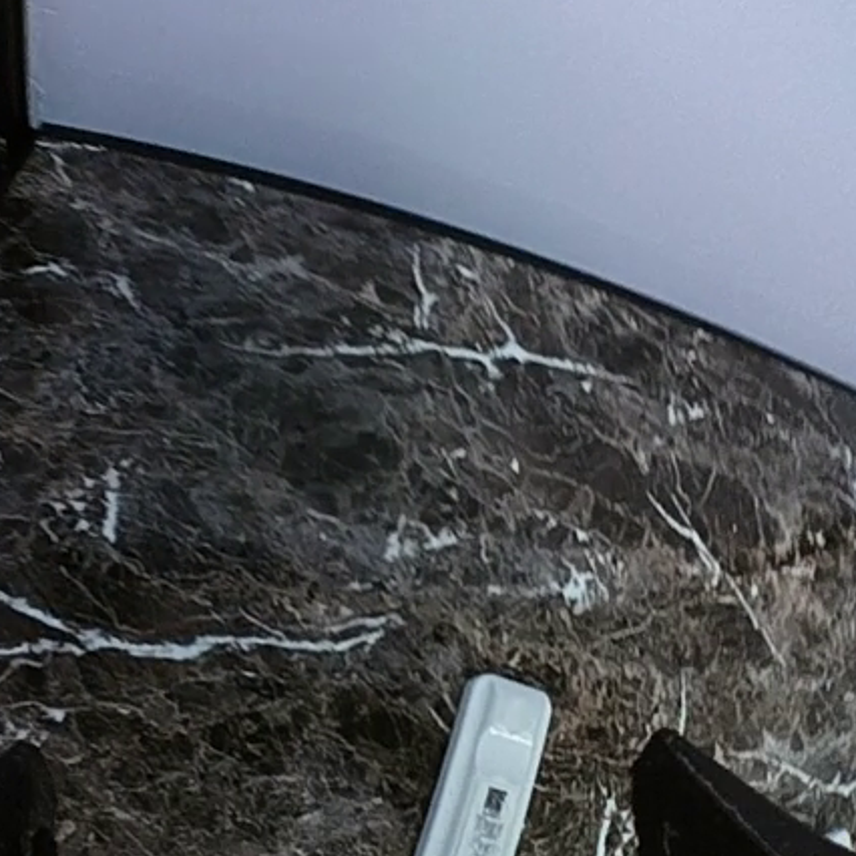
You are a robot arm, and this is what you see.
Up/down to aim the gripper at the white remote (camera frame) ... Down.
the white remote distance along gripper axis ... 0.120 m.
L/R of the white remote w.r.t. gripper ... Right.
